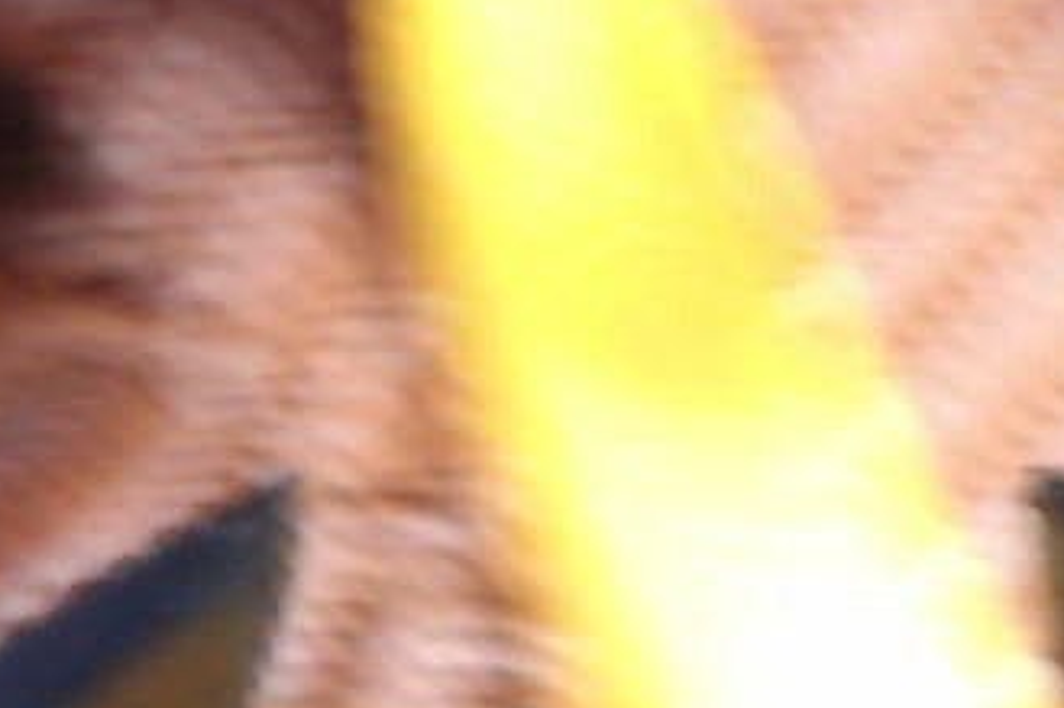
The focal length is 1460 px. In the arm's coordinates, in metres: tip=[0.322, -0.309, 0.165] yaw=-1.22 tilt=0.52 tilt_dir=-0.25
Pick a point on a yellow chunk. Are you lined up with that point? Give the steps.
Yellow chunk: pixel (674, 486)
Going straight down, the gripper lands at: (554, 477)
Offset right in the picture ≈ 0.015 m
Offset up in the picture ≈ -0.001 m
Picture right, in the arm's axes = (cos(yaw), sin(yaw)) = (cos(-1.22), sin(-1.22)) = (0.344, -0.939)
Picture up, in the arm's axes = (-sin(yaw), cos(yaw)) = (0.939, 0.344)
Move = offset right × picture right + offset up × picture up = 0.015 × (0.344, -0.939) + (-0.001) × (0.939, 0.344) = (0.004, -0.014) m
Target = tip + move = (0.322, -0.309) + (0.004, -0.014) = (0.326, -0.323) m
Distance to move = √(0.004² + (-0.014)²) = 0.015 m
Lined up (within 0.02 m)? 0.015 < 0.02, so yes
